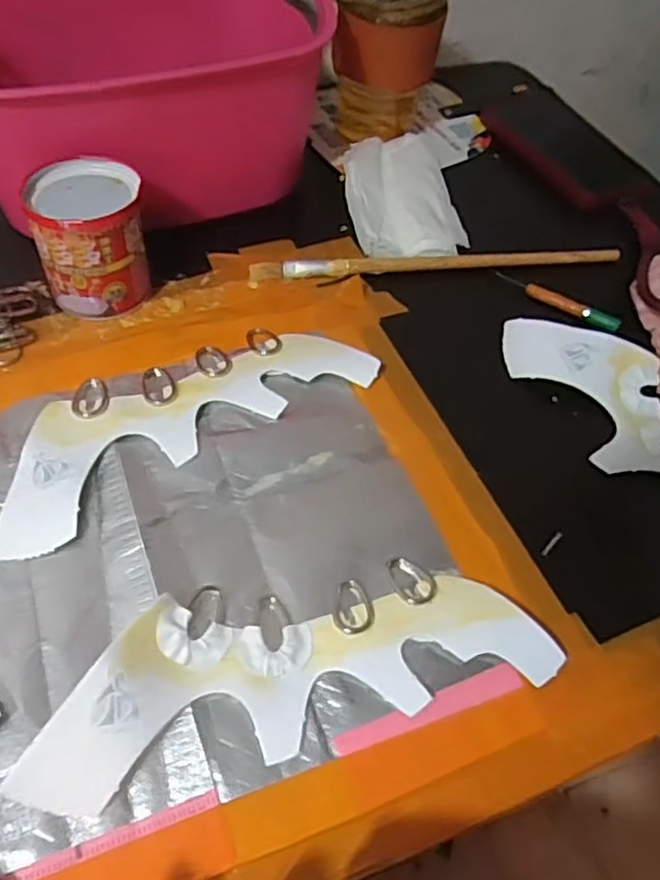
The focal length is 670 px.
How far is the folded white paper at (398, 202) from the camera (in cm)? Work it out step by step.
Edges: (347, 210), (456, 210)
Real size ≈ 8.4 cm
Size in pixels = 456 − 347 = 109 px
Distance = focal length × real size ÷ size in pixels = 670 × 8.4 ÷ 109 = 51.6 cm
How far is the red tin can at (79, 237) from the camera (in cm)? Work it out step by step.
Edges: (86, 157), (86, 317)
Real size ≈ 10.0 cm
Size in pixels = 317 − 157 = 160 px
Distance = focal length × real size ÷ size in pixels = 670 × 10.0 ÷ 160 = 41.9 cm
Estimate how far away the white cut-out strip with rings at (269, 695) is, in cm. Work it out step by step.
Edges: (2, 794), (553, 638)
Real size ≈ 26.3 cm
Size in pixels = √((553 − 2)² + (794 − 638)²) = 573 px
Distance = focal length × real size ÷ size in pixels = 670 × 26.3 ÷ 573 = 30.8 cm
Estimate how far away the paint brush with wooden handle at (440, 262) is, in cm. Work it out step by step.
Edges: (248, 272), (617, 260)
Real size ≈ 26.2 cm
Size in pixels = √((617 − 248)² + (272 − 260)²) = 369 px
Distance = focal length × real size ÷ size in pixels = 670 × 26.2 ÷ 369 = 47.6 cm
